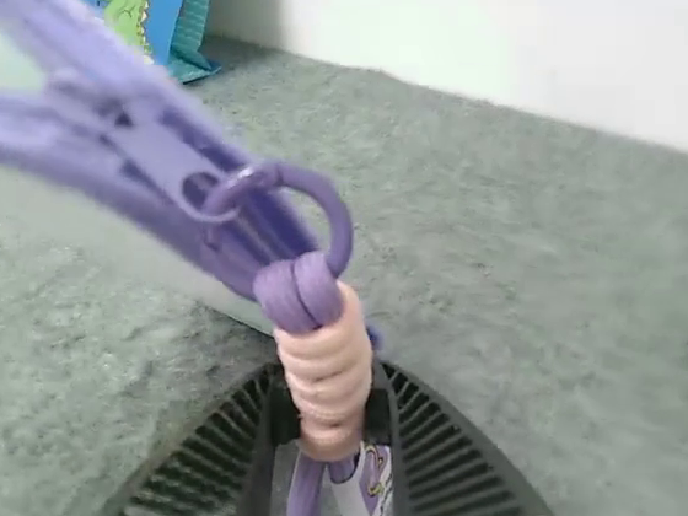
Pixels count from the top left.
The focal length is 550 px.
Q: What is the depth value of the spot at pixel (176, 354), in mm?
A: 270 mm
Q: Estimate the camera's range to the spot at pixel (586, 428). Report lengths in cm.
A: 23.4 cm
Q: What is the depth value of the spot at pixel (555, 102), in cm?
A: 43.8 cm
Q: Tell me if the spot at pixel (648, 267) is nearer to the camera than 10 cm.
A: No
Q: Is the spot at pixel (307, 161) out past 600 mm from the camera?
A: No
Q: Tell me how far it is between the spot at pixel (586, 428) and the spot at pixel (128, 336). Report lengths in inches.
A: 8.6 in
